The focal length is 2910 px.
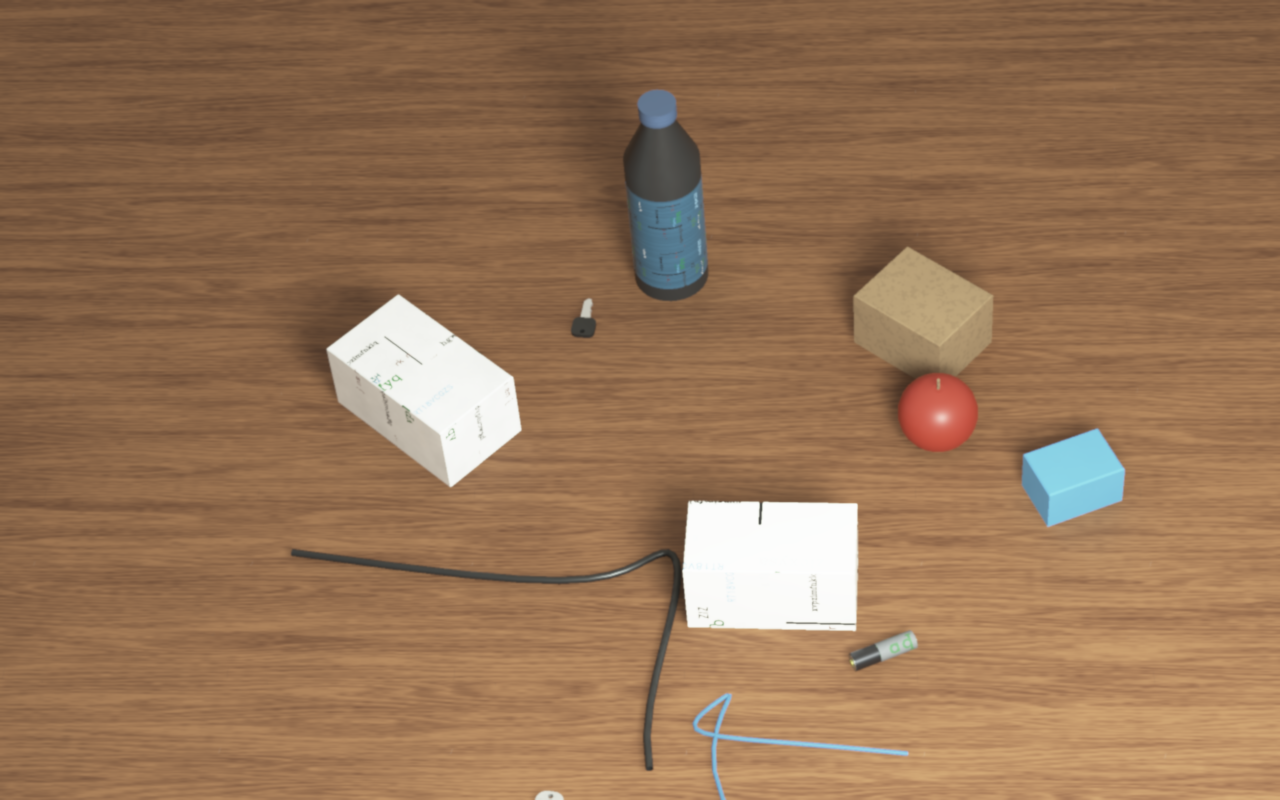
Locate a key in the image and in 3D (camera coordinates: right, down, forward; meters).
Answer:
[584,322], at (-0.045, -0.063, 2.375)

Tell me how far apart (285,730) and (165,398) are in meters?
0.351

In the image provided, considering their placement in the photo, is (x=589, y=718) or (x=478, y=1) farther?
(x=478, y=1)

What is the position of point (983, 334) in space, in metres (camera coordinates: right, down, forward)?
(0.274, -0.052, 2.316)

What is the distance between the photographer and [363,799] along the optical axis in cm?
209.4

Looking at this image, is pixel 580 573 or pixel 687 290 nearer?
pixel 580 573

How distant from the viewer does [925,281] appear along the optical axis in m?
2.307

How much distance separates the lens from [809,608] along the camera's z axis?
84.42 inches

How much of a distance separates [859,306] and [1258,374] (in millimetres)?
319

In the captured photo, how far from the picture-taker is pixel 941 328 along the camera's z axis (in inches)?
89.51

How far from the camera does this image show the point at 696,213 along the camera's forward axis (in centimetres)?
232.9

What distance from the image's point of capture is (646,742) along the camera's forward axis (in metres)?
2.103

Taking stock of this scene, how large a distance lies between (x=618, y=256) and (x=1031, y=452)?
415 mm

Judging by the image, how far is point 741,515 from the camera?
84.62 inches

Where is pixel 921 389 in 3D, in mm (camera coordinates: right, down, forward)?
(217, -8, 2237)

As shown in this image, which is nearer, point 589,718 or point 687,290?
point 589,718

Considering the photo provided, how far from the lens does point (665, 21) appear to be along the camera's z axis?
8.562 feet

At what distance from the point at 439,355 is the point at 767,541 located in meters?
0.322
